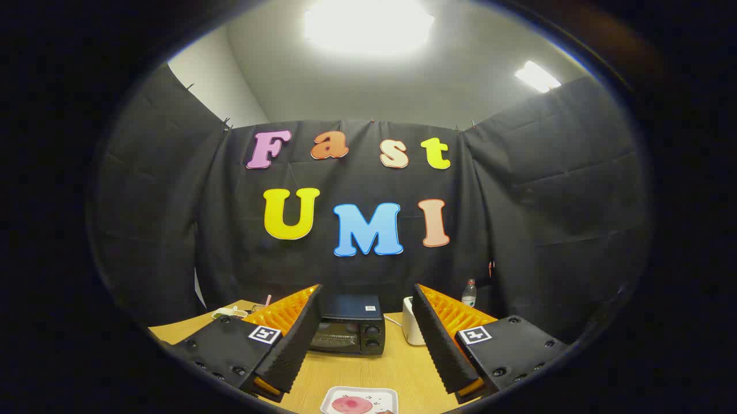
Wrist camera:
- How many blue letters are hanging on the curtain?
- There is one blue letter on the curtain.
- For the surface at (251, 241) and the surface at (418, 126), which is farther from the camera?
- The surface at (418, 126) is further away.
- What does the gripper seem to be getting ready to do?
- Handle items on the table
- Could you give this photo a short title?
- Gripper facing a black-curtained tabletop
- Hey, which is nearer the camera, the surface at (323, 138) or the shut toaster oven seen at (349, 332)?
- Closer: the shut toaster oven seen at (349, 332)
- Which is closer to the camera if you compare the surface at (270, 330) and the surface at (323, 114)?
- the surface at (270, 330)
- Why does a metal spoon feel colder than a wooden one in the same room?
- Metal conducts heat away from your hand faster than wood does.
